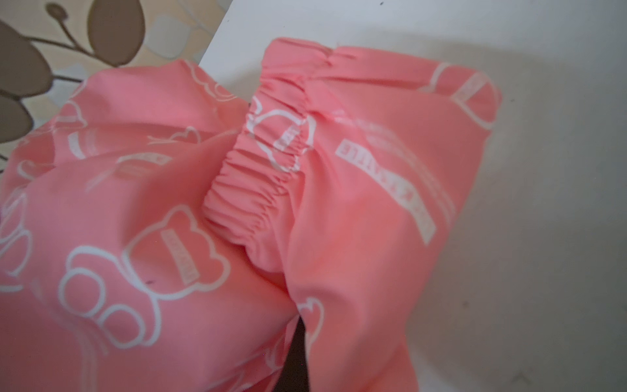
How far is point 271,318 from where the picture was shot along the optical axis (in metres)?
0.088

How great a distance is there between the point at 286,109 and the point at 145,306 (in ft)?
0.288

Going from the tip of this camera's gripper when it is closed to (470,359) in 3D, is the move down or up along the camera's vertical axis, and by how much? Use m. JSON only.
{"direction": "down", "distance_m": 0.018}

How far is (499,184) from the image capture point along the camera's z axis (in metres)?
0.103

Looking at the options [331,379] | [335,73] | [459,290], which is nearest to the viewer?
[331,379]

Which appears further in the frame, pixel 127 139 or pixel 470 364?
pixel 127 139

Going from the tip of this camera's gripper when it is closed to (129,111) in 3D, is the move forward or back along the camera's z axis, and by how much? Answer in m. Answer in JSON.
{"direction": "forward", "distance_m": 0.043}

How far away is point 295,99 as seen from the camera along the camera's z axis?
0.289 feet

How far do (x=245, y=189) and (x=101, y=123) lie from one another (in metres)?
0.111

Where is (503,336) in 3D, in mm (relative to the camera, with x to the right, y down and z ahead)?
(77, 57, 91)

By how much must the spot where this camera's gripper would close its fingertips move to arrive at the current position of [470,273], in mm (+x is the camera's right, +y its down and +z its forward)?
(71, -15, 7)

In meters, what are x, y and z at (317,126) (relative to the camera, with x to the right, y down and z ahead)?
(0.000, -0.022, 0.081)

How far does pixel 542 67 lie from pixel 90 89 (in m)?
0.256

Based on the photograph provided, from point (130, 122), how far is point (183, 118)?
0.106 feet

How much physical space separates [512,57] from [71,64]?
1.600 ft

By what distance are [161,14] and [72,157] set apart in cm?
33.5

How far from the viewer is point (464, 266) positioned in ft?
0.338

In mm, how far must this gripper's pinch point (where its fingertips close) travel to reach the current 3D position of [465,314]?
67

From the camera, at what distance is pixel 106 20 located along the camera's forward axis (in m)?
0.301

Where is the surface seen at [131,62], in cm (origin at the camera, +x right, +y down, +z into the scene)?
(-28.7, -18.2, 33.5)

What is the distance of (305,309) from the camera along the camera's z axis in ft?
0.263

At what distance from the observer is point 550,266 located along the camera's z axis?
3.49 inches

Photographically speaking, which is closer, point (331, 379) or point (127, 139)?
point (331, 379)

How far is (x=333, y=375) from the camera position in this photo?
2.31 inches

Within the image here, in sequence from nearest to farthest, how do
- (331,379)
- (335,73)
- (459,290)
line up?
1. (331,379)
2. (335,73)
3. (459,290)

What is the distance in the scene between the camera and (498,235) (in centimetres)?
9.9
